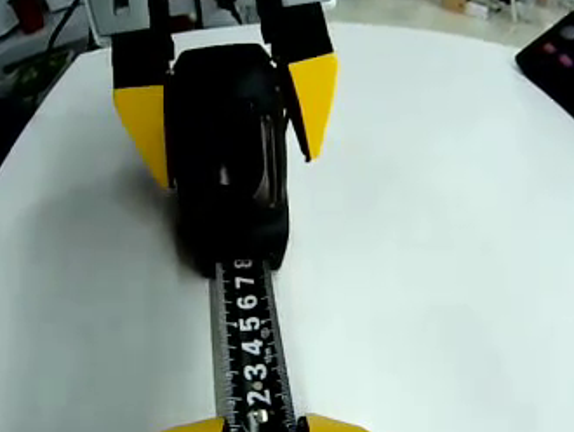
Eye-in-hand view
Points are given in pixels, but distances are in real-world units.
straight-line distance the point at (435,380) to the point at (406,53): 34.0 cm
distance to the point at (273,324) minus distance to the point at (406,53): -22.0 cm
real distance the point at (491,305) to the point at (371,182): 9.7 cm
